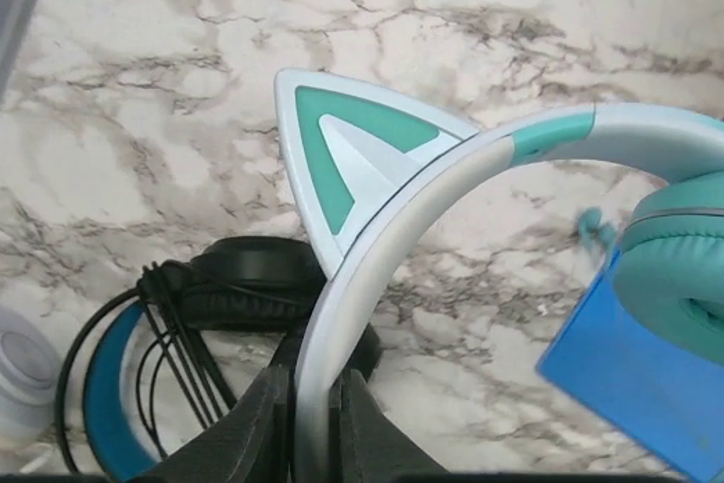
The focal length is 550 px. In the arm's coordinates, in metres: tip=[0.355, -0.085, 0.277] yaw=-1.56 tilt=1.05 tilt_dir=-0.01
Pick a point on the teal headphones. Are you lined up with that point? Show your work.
Teal headphones: pixel (379, 163)
Where the gripper would land, going straight down: (314, 381)
Gap right in the image ≈ 0.017 m
Gap up in the image ≈ 0.056 m
Image right, in the arm's axes = (cos(yaw), sin(yaw)) = (cos(-1.56), sin(-1.56)) = (0.011, -1.000)
Image up, in the arm's axes = (-sin(yaw), cos(yaw)) = (1.000, 0.011)
Move = gap right × image right + gap up × image up = 0.017 × (0.011, -1.000) + 0.056 × (1.000, 0.011) = (0.056, -0.016) m
Target = tip + move = (0.355, -0.085) + (0.056, -0.016) = (0.411, -0.101) m
Length of the move = √(0.056² + (-0.016)²) = 0.058 m
Lined up (within 0.02 m)? 0.058 ≥ 0.02, so no
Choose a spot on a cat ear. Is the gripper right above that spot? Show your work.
Cat ear: pixel (357, 139)
Where the gripper would land, going straight down: (314, 381)
Gap right in the image ≈ 0.011 m
Gap up in the image ≈ 0.062 m
Image right, in the arm's axes = (cos(yaw), sin(yaw)) = (cos(-1.56), sin(-1.56)) = (0.011, -1.000)
Image up, in the arm's axes = (-sin(yaw), cos(yaw)) = (1.000, 0.011)
Move = gap right × image right + gap up × image up = 0.011 × (0.011, -1.000) + 0.062 × (1.000, 0.011) = (0.062, -0.010) m
Target = tip + move = (0.355, -0.085) + (0.062, -0.010) = (0.417, -0.095) m
Length of the move = √(0.062² + (-0.010)²) = 0.063 m
Lined up (within 0.02 m)? 0.063 ≥ 0.02, so no
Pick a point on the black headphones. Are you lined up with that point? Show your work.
Black headphones: pixel (248, 283)
Where the gripper would land, going straight down: (314, 381)
Gap right in the image ≈ -0.038 m
Gap up in the image ≈ 0.063 m
Image right, in the arm's axes = (cos(yaw), sin(yaw)) = (cos(-1.56), sin(-1.56)) = (0.011, -1.000)
Image up, in the arm's axes = (-sin(yaw), cos(yaw)) = (1.000, 0.011)
Move = gap right × image right + gap up × image up = -0.038 × (0.011, -1.000) + 0.063 × (1.000, 0.011) = (0.063, 0.039) m
Target = tip + move = (0.355, -0.085) + (0.063, 0.039) = (0.418, -0.046) m
Length of the move = √(0.063² + 0.039²) = 0.074 m
Lined up (within 0.02 m)? 0.074 ≥ 0.02, so no
